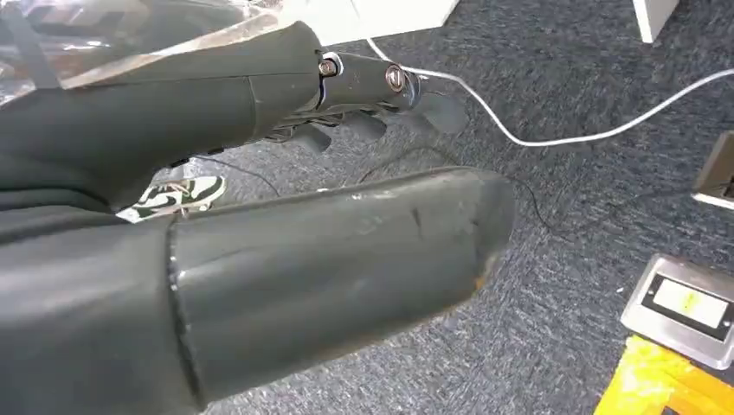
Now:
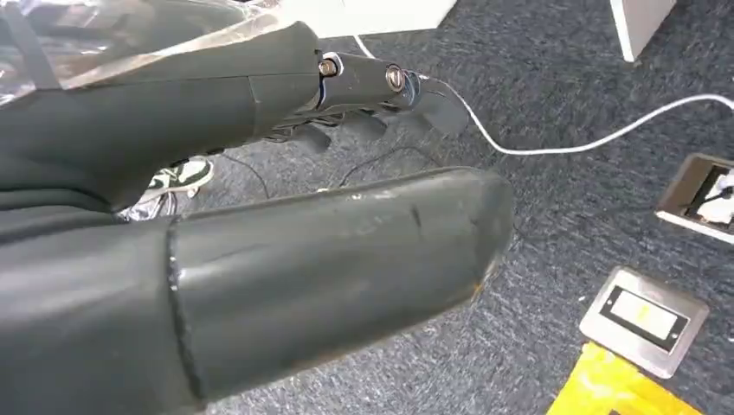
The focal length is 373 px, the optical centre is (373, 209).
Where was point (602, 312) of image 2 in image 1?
[644, 303]
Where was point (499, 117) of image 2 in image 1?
[515, 109]
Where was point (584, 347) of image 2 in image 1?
[628, 341]
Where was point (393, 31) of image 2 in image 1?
[398, 33]
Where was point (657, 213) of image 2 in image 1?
[694, 196]
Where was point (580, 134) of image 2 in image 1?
[603, 120]
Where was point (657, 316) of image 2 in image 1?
[705, 303]
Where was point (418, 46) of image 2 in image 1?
[424, 45]
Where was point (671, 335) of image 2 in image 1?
[722, 323]
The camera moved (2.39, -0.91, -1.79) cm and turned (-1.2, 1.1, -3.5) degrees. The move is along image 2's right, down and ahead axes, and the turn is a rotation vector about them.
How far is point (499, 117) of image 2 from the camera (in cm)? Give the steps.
Same point in image 1: (515, 109)
Lens distortion: small
Without the rotation = (515, 109) rotated by (1.2, -1.1, 3.5) degrees = (514, 110)
Disparity in x = 514 - 499 = 15 px
Pixels from centre = 514 - 373 = 141 px
Depth = (focal length × move right - pixels from centre × move ahead) / disparity = (373 × 2.39 - 141 × (-1.79)) / 15 = (891.47 - (-252.39)) / 15 = 1143.86 / 15 = 76.3 cm
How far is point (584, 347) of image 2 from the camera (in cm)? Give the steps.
Same point in image 1: (628, 341)
Lens distortion: small
Without the rotation = (628, 341) rotated by (1.2, -1.1, 3.5) degrees = (608, 345)
Disparity in x = 608 - 584 = 24 px
Pixels from centre = 608 - 373 = 235 px
Depth = (focal length × move right - pixels from centre × move ahead) / disparity = (373 × 2.39 - 235 × (-1.79)) / 24 = (891.47 - (-420.65)) / 24 = 1312.12 / 24 = 54.7 cm
